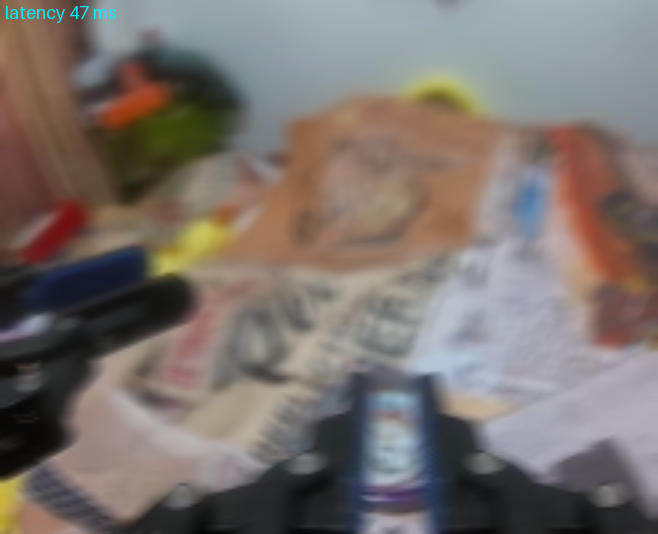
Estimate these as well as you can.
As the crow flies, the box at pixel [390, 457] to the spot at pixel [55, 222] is 126.7 cm.
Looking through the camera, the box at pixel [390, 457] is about 22.9 cm away.
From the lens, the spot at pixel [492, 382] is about 27.9 cm away.
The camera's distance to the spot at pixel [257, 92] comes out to 162.8 cm.
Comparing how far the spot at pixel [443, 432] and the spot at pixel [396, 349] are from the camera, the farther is the spot at pixel [396, 349].
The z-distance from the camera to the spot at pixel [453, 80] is 126.6 cm.
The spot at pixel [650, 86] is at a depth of 91.4 cm.
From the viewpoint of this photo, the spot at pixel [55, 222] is 105.5 cm away.
